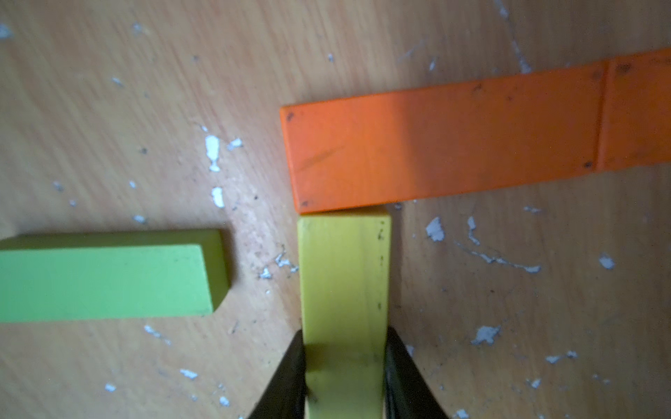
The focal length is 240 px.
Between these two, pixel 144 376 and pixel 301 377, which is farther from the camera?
pixel 144 376

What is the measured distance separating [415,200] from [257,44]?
7.0 centimetres

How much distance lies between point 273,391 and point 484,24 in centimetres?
11.8

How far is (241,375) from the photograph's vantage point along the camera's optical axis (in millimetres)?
101

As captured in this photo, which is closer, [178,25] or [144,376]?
[178,25]

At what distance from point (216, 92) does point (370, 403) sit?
0.11m

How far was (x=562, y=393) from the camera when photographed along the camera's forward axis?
0.10m

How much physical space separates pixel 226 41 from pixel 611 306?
0.17 meters

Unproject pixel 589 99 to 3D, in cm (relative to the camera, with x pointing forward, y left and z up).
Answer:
(6.4, -6.9, 2.8)

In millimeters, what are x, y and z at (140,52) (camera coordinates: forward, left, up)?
(72, 61, 45)

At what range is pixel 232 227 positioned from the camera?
8.6 cm

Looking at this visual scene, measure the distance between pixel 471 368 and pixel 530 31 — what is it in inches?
4.71

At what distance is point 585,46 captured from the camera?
0.241ft

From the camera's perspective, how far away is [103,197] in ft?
0.27

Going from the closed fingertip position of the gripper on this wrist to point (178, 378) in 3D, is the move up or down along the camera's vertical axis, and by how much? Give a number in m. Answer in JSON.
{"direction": "down", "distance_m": 0.018}

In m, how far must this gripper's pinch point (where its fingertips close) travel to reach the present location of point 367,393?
0.02

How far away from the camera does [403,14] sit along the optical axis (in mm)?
71

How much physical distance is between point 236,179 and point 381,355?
7.6 cm

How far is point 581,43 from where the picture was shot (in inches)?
2.88

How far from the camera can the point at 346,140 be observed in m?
0.07

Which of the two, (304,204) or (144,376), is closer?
(304,204)

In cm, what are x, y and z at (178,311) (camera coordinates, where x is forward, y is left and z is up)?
(8.0, 5.4, -3.3)

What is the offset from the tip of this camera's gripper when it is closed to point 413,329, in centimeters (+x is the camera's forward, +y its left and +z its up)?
(0.1, -3.1, 0.4)

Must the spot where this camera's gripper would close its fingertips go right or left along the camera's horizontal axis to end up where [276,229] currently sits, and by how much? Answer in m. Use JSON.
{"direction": "left", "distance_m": 0.023}

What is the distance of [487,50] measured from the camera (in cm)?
7.3
